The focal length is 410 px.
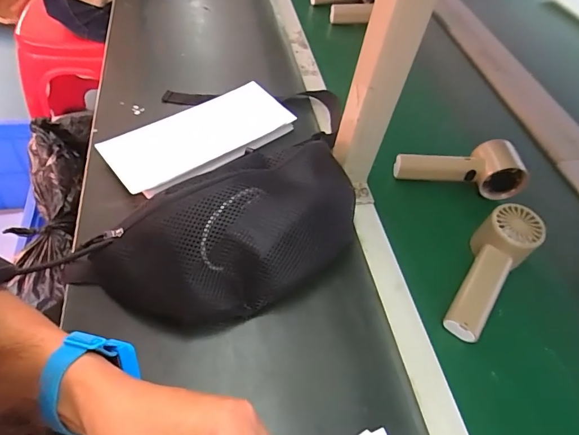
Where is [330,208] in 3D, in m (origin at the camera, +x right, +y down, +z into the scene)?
(0.042, -0.009, 0.421)

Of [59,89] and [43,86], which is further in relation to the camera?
[59,89]

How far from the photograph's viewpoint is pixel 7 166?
111.0 cm

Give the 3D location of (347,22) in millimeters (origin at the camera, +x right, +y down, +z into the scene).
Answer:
(107, -361, 757)

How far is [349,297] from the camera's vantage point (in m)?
0.410

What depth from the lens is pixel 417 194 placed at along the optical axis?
545mm

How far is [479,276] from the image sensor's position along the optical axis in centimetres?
41.5

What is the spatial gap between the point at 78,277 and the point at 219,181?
0.552 ft

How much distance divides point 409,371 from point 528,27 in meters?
1.093

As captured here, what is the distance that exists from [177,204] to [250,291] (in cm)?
10.4

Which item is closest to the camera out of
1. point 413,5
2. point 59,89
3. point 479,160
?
point 413,5

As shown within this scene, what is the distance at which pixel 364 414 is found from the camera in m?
0.358

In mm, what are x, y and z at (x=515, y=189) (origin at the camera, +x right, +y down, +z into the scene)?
(290, -37, 525)

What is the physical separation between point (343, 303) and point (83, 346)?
240 millimetres

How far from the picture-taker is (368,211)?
1.591 ft

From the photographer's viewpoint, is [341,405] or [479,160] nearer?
[341,405]

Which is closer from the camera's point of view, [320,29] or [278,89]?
[278,89]

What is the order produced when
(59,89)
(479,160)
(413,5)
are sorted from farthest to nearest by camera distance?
(59,89) > (479,160) > (413,5)

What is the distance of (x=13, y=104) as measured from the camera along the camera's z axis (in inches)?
67.40

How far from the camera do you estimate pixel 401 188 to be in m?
0.548

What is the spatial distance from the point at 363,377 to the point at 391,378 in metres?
0.026

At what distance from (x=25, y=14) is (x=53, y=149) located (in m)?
1.537

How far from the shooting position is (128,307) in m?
0.379
